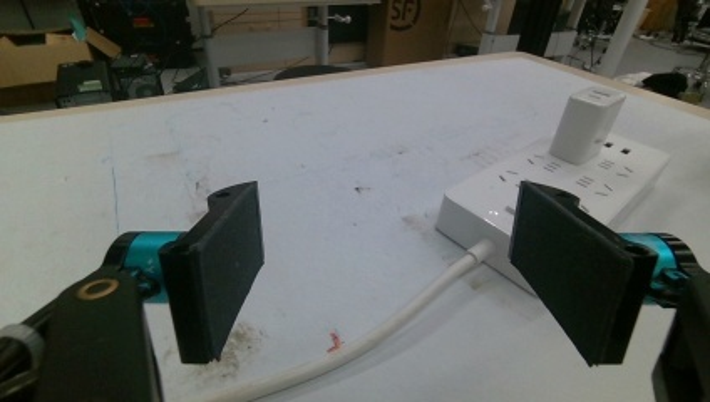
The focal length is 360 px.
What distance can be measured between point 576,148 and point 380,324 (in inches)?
8.37

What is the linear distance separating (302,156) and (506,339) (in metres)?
0.222

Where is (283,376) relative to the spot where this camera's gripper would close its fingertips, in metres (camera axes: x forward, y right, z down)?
(0.054, -0.043, 0.074)

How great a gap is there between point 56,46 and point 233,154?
2.151 meters

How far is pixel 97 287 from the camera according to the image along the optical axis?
61 mm

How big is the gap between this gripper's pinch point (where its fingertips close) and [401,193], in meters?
0.183

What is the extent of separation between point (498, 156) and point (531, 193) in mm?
270

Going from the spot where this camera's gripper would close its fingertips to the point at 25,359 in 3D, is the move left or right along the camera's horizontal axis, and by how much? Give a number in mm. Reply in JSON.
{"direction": "left", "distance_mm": 59}

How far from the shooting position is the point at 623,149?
1.030 feet

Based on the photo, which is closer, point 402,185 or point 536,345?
point 536,345

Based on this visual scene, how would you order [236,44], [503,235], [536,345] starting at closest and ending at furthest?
[536,345] → [503,235] → [236,44]

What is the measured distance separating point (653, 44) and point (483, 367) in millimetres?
4465

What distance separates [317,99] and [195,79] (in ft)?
6.714

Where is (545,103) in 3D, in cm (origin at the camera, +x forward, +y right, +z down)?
(47.7, 25.1, -12.9)

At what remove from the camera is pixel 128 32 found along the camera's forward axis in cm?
226.2

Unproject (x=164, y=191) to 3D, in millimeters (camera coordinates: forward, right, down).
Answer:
(280, -147, -7)

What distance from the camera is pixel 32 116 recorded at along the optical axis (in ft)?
1.215

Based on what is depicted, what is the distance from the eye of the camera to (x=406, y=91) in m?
0.484

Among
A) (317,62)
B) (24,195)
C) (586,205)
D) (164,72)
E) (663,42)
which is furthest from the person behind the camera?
(663,42)

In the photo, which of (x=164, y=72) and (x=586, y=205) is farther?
(x=164, y=72)

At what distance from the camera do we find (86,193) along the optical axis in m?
0.272

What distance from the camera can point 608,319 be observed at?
71 mm

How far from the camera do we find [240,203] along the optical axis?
0.089 metres

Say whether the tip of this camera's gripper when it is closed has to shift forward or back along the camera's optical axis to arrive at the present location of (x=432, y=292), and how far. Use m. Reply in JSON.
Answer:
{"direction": "forward", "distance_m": 0.089}

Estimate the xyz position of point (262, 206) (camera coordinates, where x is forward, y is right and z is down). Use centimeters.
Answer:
(27.1, -6.9, 0.4)

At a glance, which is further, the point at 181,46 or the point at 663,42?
the point at 663,42

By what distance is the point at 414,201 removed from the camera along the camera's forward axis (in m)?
0.286
